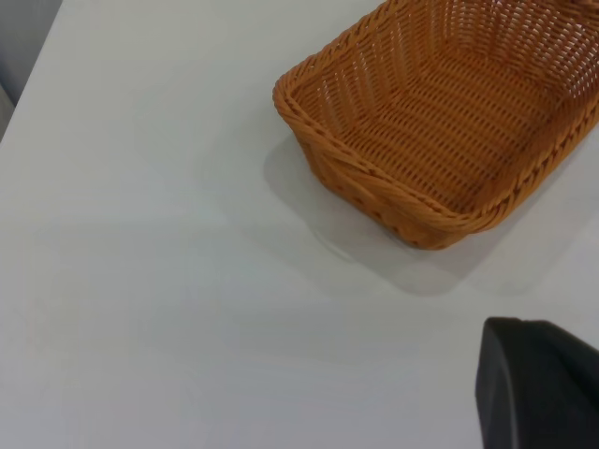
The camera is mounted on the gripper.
Need depth of the surface at (109, 426) from the camera.
A) 18.9 cm B) 26.9 cm C) 38.3 cm D) 54.5 cm
C
The surface at (228, 294) from the brown basket near (440, 123), distance?
A) 26.0 cm B) 17.1 cm C) 60.2 cm D) 39.6 cm
A
In this picture, how far from the camera is the brown basket near (440, 123)?
A) 78.5 cm B) 53.5 cm
B
is the surface at (509, 120) nearer to camera compared to the surface at (228, 294)
A) No B) Yes
A
Identify whichever of the surface at (130, 83) and the surface at (274, 303) lies farther from the camera.
A) the surface at (130, 83) B) the surface at (274, 303)
A
How far do you reckon the surface at (130, 83) is from the surface at (283, 219)?
A) 12.2 cm B) 21.0 cm
B
What distance separates the surface at (163, 123) from the camera?
A) 51.0 cm B) 77.5 cm C) 33.5 cm
A
